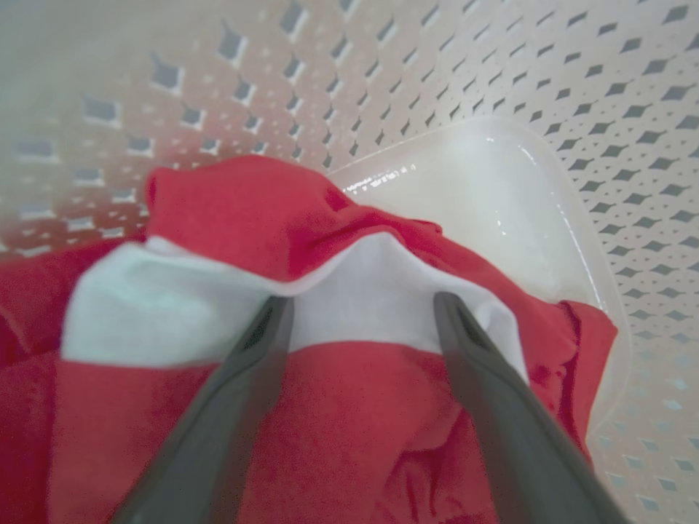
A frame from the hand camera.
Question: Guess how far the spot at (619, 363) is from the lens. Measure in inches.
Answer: I'd say 6.7 inches.

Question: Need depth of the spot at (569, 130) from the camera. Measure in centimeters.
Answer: Depth: 14.6 centimeters.

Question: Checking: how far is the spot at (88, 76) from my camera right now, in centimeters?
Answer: Somewhere near 6.2 centimeters.

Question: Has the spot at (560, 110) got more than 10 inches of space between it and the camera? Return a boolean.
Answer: false

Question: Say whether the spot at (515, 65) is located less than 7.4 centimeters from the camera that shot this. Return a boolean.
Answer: false

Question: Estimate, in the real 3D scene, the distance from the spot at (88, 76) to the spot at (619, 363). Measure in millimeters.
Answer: Roughly 228 millimeters in a straight line.

